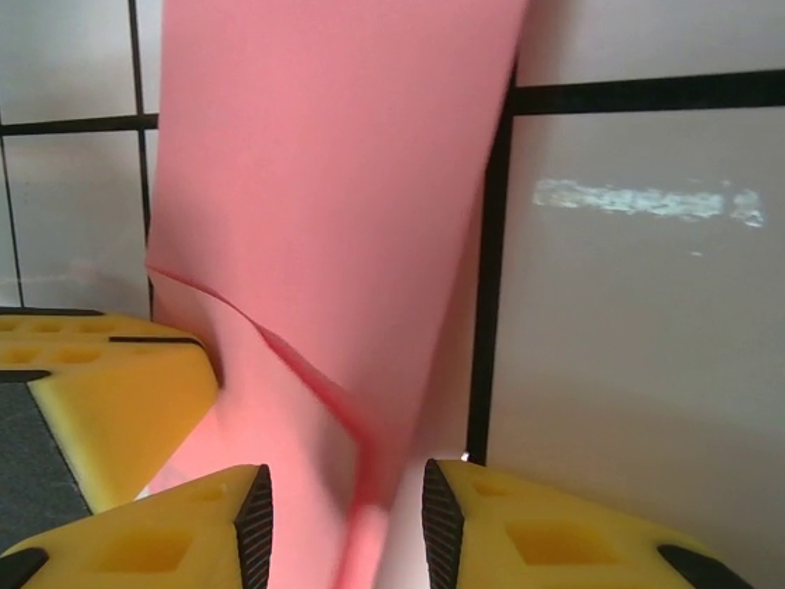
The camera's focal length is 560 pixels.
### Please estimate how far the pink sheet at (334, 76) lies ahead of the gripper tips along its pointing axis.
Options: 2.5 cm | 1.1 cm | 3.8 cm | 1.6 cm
3.8 cm

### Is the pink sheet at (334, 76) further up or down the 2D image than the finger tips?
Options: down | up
up

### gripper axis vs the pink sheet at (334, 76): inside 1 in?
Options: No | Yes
No

